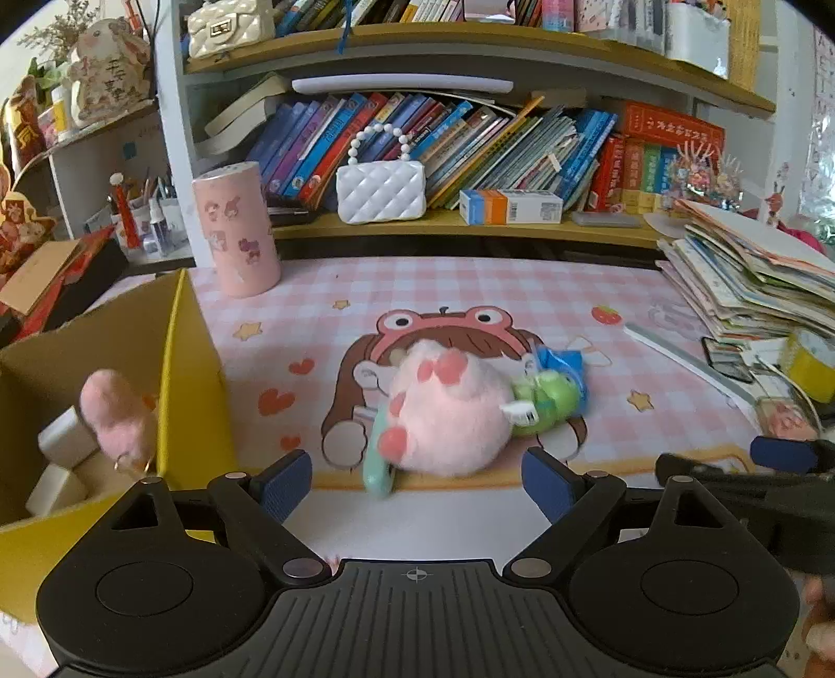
In camera coordinates, the yellow cardboard box at (x=152, y=335) has a depth of 275mm.
The real-world width of the pink plush toy at (x=448, y=424) is close to 78mm.
A string stretched from the yellow cardboard box at (x=152, y=335) to the pink plush toy at (x=448, y=424) would measure 256mm.
The picture puts the pink plush toy at (x=448, y=424) at a depth of 223mm.
